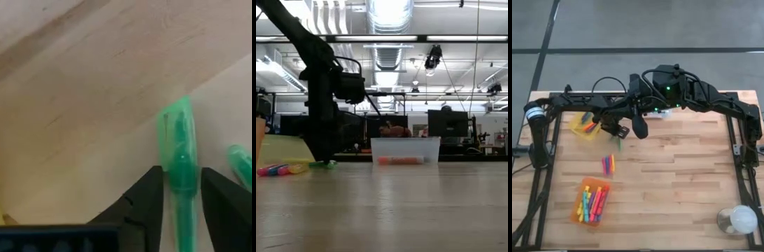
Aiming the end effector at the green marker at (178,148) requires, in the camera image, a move up.
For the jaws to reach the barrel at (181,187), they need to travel 2 mm left, 2 mm down and 6 mm back.
